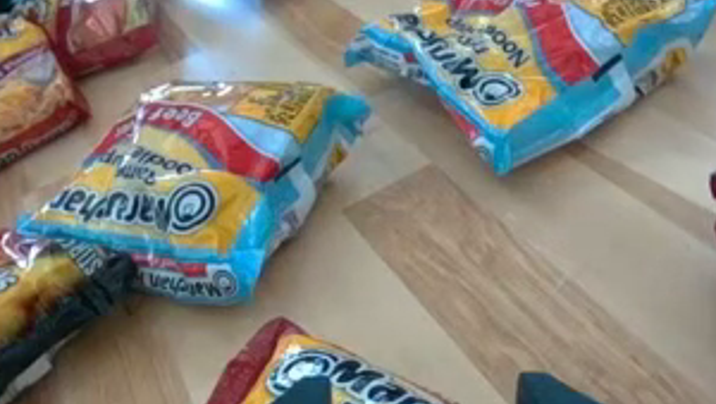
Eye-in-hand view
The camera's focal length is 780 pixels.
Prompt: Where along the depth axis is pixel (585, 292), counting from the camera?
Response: approx. 0.259 metres

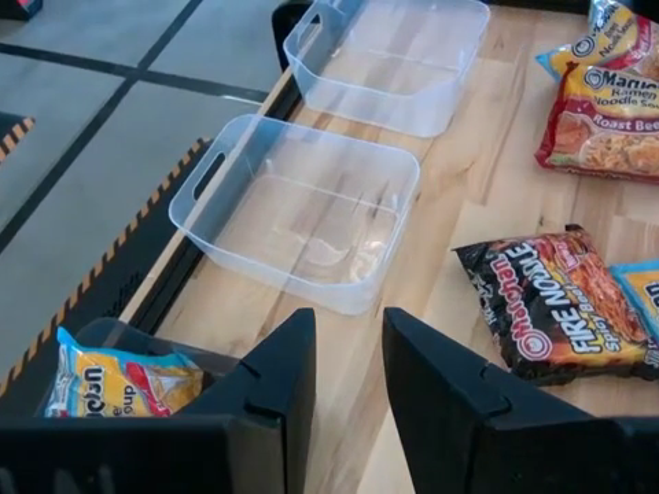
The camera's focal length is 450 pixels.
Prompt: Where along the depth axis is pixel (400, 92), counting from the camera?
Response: approx. 0.555 metres

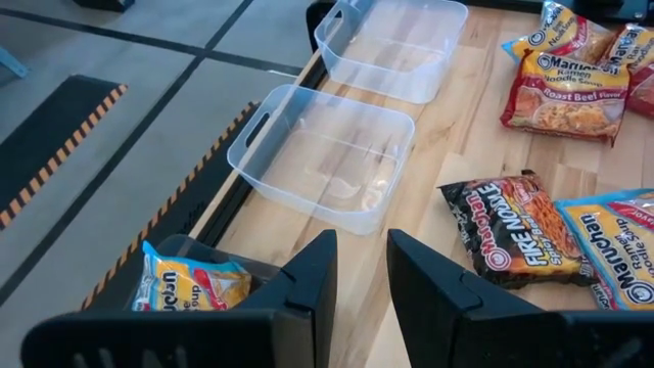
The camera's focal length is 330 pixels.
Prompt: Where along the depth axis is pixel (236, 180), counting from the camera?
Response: approx. 0.459 metres

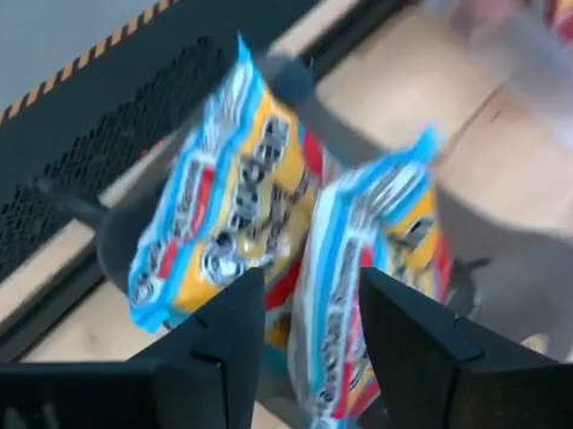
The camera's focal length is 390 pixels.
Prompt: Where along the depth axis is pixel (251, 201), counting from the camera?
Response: approx. 0.174 metres

